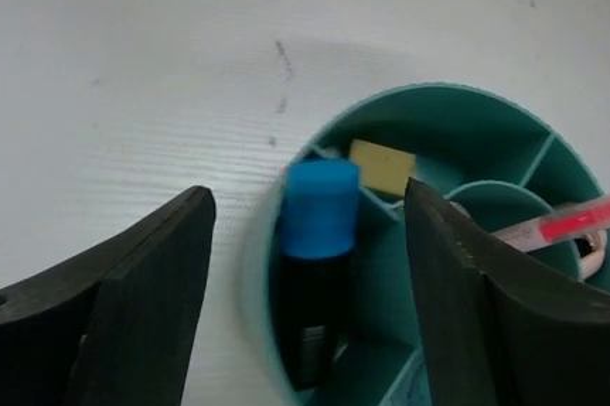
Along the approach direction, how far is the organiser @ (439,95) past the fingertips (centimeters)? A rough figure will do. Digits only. 7
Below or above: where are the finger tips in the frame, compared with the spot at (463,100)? Below.
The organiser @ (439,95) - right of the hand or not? Yep.
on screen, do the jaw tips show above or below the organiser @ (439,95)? Below.
